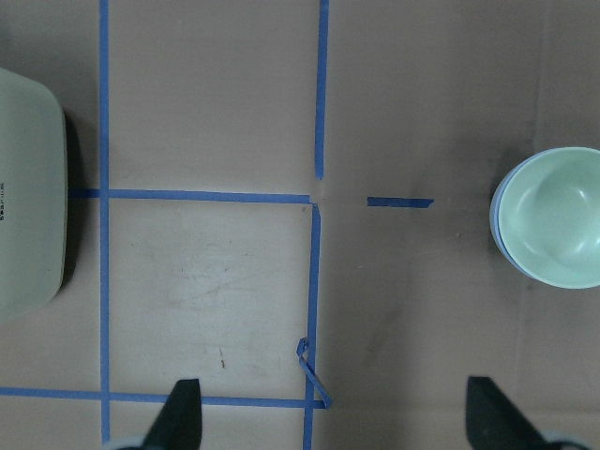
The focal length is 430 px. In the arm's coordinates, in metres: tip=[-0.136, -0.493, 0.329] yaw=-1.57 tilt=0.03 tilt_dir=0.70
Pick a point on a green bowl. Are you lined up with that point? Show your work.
Green bowl: at (557, 230)
Where the gripper would land: (318, 252)
Offset right in the picture ≈ 0.262 m
Offset up in the picture ≈ 0.025 m
Picture right, in the arm's axes = (cos(yaw), sin(yaw)) = (cos(-1.57), sin(-1.57)) = (0.001, -1.000)
Picture up, in the arm's axes = (-sin(yaw), cos(yaw)) = (1.000, 0.001)
Move = offset right × picture right + offset up × picture up = 0.262 × (0.001, -1.000) + 0.025 × (1.000, 0.001) = (0.025, -0.262) m
Target = tip + move = (-0.136, -0.493) + (0.025, -0.262) = (-0.111, -0.755) m
Length of the move = √(0.025² + (-0.262)²) = 0.263 m
Lined up (within 0.02 m)? 0.263 ≥ 0.02, so no
